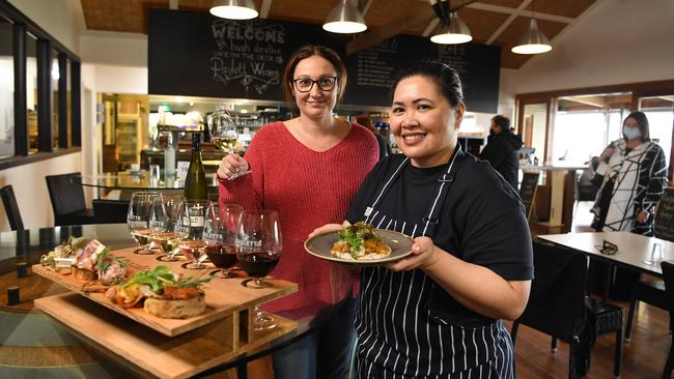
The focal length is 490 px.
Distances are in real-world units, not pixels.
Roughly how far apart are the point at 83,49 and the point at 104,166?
4.77m

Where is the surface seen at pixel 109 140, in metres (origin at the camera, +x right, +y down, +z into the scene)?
(-5.07, -1.10, 10.86)

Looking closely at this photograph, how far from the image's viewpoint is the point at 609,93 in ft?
24.7

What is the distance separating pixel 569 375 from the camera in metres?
2.57

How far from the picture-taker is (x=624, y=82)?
284 inches

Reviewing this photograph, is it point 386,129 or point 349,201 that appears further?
point 386,129

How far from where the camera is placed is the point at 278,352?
150 centimetres

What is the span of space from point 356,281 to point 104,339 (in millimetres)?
848

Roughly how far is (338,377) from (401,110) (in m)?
0.97

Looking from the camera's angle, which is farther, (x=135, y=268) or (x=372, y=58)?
(x=372, y=58)

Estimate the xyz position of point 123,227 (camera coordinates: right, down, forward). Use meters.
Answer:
(-1.02, 0.18, 2.34)

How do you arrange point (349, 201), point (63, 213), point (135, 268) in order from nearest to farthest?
point (135, 268), point (349, 201), point (63, 213)

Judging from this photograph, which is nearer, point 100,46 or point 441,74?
point 441,74

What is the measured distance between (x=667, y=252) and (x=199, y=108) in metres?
6.39

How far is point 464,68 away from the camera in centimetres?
792

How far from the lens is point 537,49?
18.3 ft

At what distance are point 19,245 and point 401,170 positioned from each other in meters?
1.48

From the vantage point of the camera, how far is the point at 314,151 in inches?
67.2

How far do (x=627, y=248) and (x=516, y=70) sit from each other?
21.4 ft

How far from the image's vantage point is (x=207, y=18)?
6285 millimetres

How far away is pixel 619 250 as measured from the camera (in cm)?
318

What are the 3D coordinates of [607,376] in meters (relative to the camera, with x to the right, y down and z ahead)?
(1.65, 1.14, 2.98)

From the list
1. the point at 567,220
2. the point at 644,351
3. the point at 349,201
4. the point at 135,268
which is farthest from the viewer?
the point at 567,220
